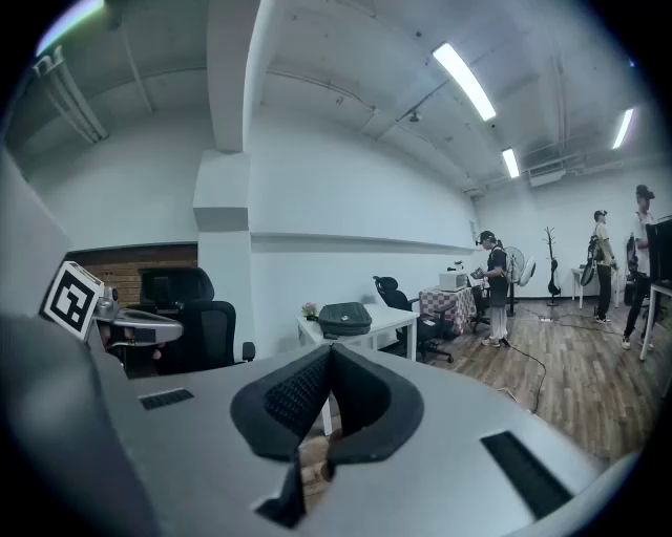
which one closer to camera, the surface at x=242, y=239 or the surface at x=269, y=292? The surface at x=242, y=239.
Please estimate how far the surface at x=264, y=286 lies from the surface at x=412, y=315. 4.1 ft.
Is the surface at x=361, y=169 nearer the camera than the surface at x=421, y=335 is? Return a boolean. False
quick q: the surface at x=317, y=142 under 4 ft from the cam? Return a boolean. False
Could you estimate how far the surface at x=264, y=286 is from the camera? 4.4 ft.
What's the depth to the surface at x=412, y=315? 3.5 ft.
